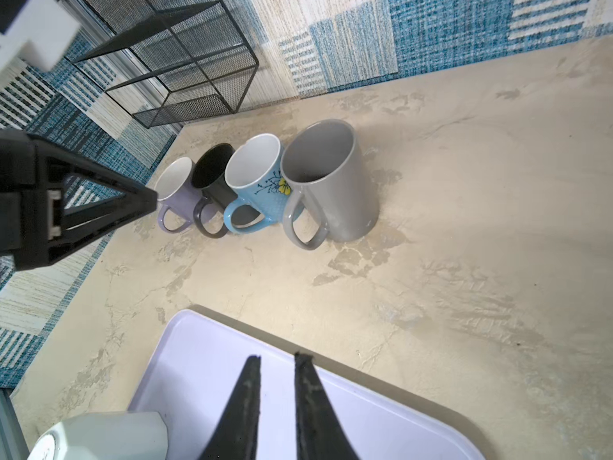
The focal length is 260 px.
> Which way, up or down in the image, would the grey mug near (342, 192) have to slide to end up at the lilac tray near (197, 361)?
Down.
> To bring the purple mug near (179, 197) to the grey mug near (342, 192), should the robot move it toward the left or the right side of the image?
Right.
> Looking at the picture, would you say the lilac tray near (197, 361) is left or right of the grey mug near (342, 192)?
Left.
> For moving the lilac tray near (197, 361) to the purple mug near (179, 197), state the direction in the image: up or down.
Up.
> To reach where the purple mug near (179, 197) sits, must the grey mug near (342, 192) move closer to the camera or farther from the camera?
Farther.
